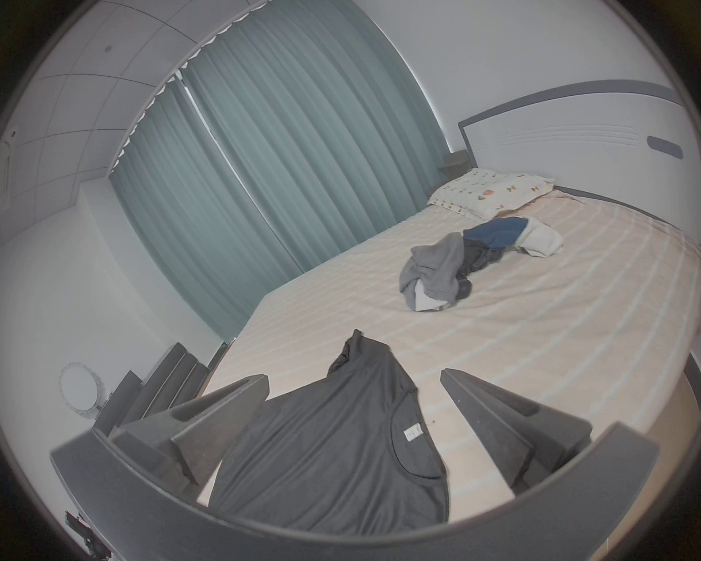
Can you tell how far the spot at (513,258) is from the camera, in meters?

0.468

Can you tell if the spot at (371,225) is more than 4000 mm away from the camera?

Nope.

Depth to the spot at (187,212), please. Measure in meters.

1.486

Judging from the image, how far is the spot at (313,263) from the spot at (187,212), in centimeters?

142.6

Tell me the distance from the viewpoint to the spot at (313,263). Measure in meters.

1.787

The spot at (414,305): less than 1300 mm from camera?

Yep.

